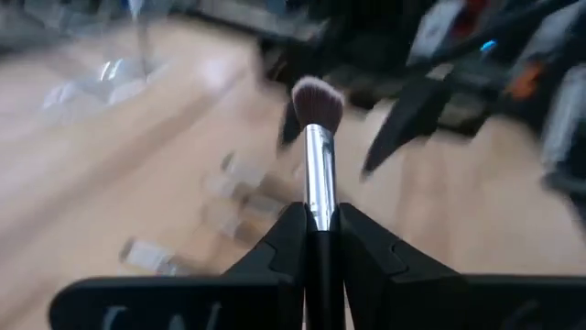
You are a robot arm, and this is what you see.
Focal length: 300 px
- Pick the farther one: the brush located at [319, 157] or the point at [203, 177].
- The point at [203, 177].
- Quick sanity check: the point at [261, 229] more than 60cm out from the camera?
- Nope.
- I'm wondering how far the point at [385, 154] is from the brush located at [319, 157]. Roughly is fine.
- 9cm.
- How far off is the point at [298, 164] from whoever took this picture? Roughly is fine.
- 32cm.
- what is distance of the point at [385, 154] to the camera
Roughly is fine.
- 18cm.
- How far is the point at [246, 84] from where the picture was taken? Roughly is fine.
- 45cm.
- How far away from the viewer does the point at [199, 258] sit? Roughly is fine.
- 22cm.
